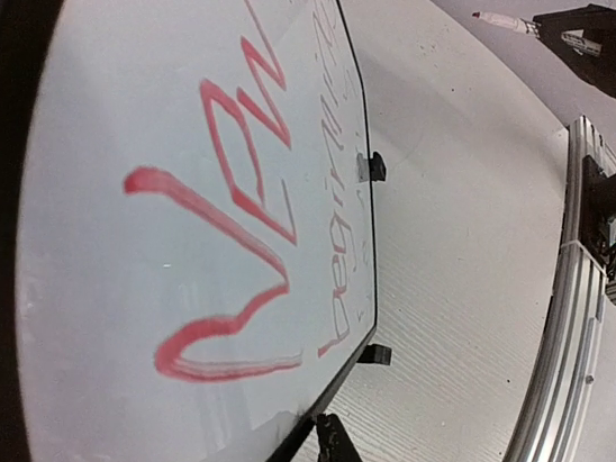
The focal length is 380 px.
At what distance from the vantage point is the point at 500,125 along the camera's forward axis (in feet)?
1.536

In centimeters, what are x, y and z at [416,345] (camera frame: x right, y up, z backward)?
(9.1, -9.6, -30.3)

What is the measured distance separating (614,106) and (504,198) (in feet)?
1.248

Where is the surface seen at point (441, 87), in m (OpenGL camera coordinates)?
(0.170, 0.182, -0.444)

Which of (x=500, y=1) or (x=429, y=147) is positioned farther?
(x=500, y=1)

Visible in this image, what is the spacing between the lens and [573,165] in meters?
0.513

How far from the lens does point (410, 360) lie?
29.6 centimetres

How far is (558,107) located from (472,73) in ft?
0.769

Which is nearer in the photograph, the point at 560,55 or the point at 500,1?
the point at 560,55

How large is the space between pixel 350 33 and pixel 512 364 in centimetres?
41.3

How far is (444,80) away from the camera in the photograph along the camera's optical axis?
1.488 feet

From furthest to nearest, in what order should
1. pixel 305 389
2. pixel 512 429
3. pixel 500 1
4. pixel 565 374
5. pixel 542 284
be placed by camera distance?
pixel 500 1 → pixel 542 284 → pixel 565 374 → pixel 512 429 → pixel 305 389

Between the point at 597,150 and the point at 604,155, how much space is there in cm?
3.0

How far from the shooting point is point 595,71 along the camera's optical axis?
8.27 inches

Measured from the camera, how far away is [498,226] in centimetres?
39.2

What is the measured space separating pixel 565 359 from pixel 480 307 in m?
0.146

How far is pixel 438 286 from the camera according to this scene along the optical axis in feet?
1.089

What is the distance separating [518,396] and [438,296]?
14.5 cm

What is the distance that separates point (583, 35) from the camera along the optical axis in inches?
8.08

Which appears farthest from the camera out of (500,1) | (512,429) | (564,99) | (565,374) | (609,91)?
(564,99)

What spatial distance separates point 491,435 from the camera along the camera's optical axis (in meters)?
0.298

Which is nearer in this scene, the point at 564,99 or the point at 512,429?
the point at 512,429

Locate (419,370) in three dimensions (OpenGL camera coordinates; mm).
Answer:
(94, -116, -296)
